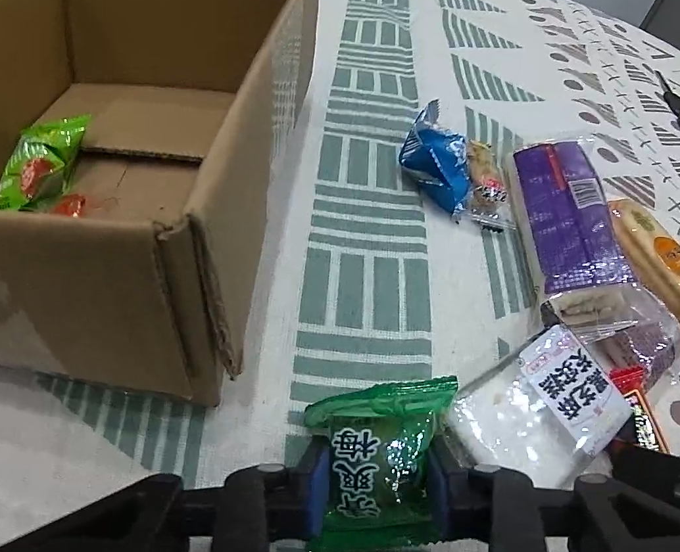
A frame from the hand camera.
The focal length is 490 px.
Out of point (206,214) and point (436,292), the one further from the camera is point (436,292).
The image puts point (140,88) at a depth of 27.4 centimetres.
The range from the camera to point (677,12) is 110.4 centimetres.
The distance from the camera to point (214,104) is 27.1 centimetres.
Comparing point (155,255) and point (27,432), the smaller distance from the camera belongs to point (155,255).
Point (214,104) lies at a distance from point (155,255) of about 20.6 centimetres.
